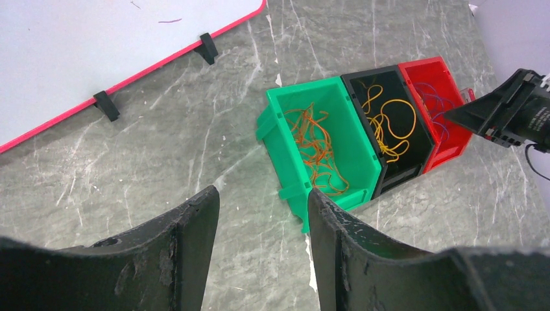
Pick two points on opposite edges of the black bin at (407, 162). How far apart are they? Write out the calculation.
Real size ≈ 18.1 cm
Opposite edges: (377, 68), (406, 181)
Size in pixels = √((406 - 377)² + (181 - 68)²) = 117 px
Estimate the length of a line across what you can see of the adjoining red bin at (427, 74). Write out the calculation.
Real size ≈ 18.0 cm
Opposite edges: (425, 59), (449, 159)
Size in pixels = √((449 - 425)² + (159 - 59)²) = 103 px
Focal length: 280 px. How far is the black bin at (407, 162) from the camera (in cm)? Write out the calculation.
Depth = focal length · real size / size in pixels = 280 · 18.1 / 117 = 43.3 cm
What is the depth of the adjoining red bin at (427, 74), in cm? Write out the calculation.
Depth = focal length · real size / size in pixels = 280 · 18.0 / 103 = 48.9 cm
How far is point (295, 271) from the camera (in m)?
0.371
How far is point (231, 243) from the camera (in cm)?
35.1
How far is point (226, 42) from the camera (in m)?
0.431
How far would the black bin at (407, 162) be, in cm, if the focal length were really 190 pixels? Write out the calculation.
Depth = focal length · real size / size in pixels = 190 · 18.1 / 117 = 29.4 cm
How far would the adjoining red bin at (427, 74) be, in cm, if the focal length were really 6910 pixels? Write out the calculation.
Depth = focal length · real size / size in pixels = 6910 · 18.0 / 103 = 1207.6 cm
